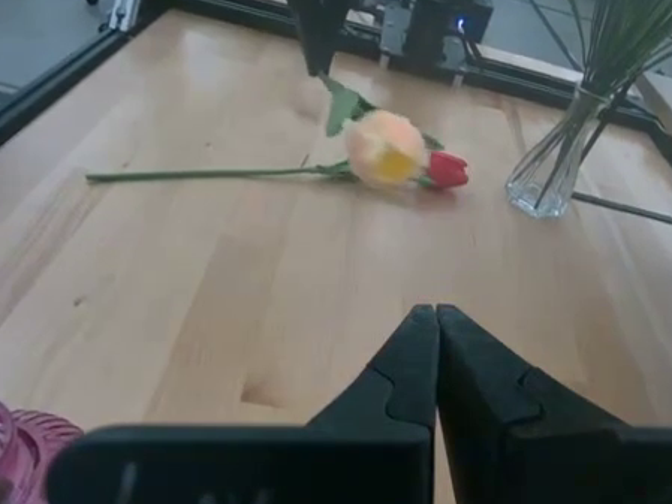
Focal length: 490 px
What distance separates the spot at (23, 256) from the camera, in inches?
It's about 12.9 in away.
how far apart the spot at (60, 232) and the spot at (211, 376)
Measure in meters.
Around 0.155 m.
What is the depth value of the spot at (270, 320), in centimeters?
Looks like 32.5 cm.
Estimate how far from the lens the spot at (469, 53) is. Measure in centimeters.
Close to 67.6 cm.
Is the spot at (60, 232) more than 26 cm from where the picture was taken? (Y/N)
Y
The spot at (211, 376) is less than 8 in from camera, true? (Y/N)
N
